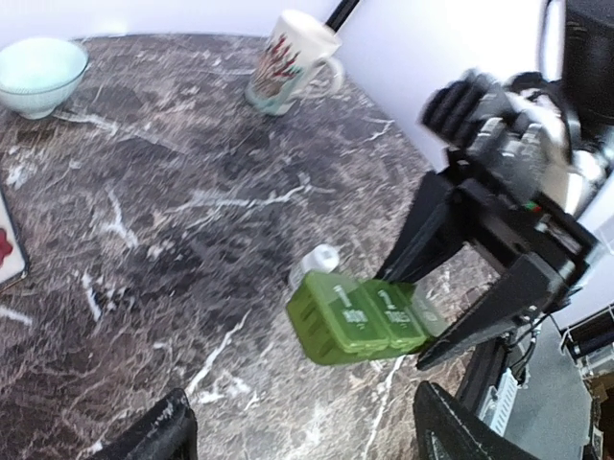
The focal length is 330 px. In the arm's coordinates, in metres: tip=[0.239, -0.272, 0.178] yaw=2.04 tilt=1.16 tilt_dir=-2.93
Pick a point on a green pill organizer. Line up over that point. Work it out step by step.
Green pill organizer: at (348, 320)
Where the gripper would land: (191, 427)
Gap right in the picture ≈ 0.019 m
Gap up in the picture ≈ 0.034 m
Picture right, in the arm's axes = (cos(yaw), sin(yaw)) = (cos(2.04), sin(2.04)) = (-0.452, 0.892)
Picture up, in the arm's axes = (-sin(yaw), cos(yaw)) = (-0.892, -0.452)
Move = gap right × picture right + gap up × picture up = 0.019 × (-0.452, 0.892) + 0.034 × (-0.892, -0.452) = (-0.039, 0.002) m
Goal = tip + move = (0.239, -0.272) + (-0.039, 0.002) = (0.200, -0.270) m
Length of the move = √((-0.039)² + 0.002²) = 0.039 m
Lined up already (within 0.02 m)? 0.039 ≥ 0.02, so no
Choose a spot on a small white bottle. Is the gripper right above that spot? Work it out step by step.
Small white bottle: at (322, 259)
Where the gripper would land: (191, 427)
Gap right in the picture ≈ 0.085 m
Gap up in the picture ≈ 0.148 m
Picture right, in the arm's axes = (cos(yaw), sin(yaw)) = (cos(2.04), sin(2.04)) = (-0.452, 0.892)
Picture up, in the arm's axes = (-sin(yaw), cos(yaw)) = (-0.892, -0.452)
Move = gap right × picture right + gap up × picture up = 0.085 × (-0.452, 0.892) + 0.148 × (-0.892, -0.452) = (-0.170, 0.009) m
Goal = tip + move = (0.239, -0.272) + (-0.170, 0.009) = (0.069, -0.263) m
Length of the move = √((-0.170)² + 0.009²) = 0.170 m
Lined up (within 0.02 m)? 0.170 ≥ 0.02, so no
